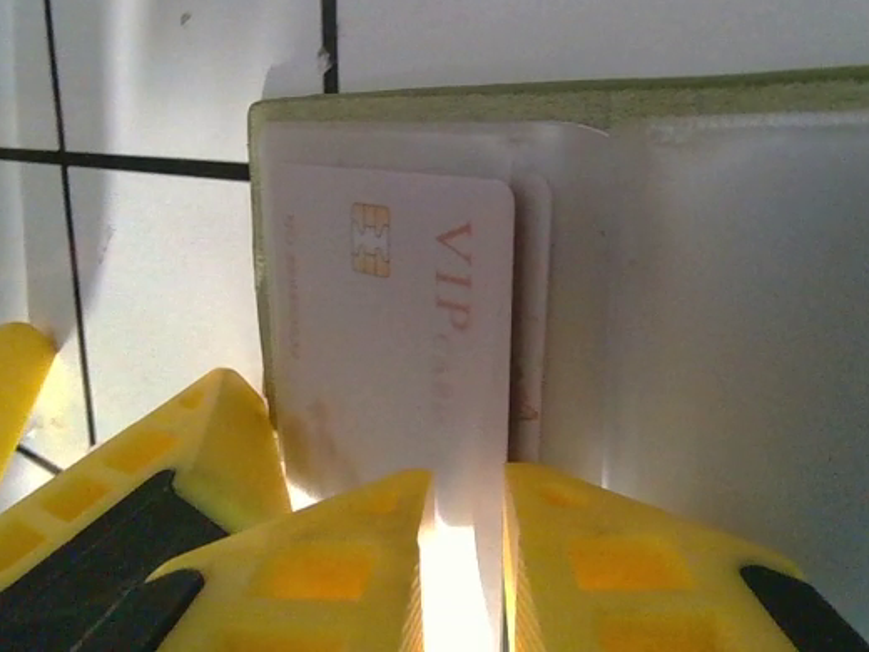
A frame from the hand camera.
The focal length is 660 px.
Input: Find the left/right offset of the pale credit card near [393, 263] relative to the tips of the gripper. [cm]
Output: 1.1 cm to the left.
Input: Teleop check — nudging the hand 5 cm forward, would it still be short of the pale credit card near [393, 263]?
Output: no
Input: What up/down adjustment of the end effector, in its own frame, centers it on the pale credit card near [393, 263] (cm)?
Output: Around 2.5 cm up, I think.
